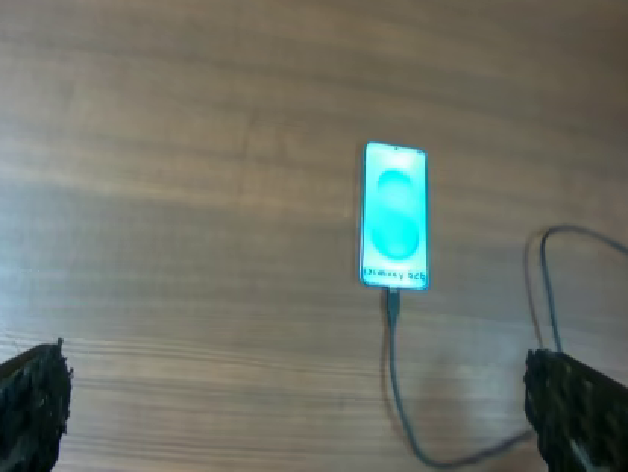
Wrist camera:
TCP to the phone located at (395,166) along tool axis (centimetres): 40
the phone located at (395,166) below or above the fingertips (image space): above
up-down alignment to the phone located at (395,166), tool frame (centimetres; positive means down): 12
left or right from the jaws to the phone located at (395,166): right
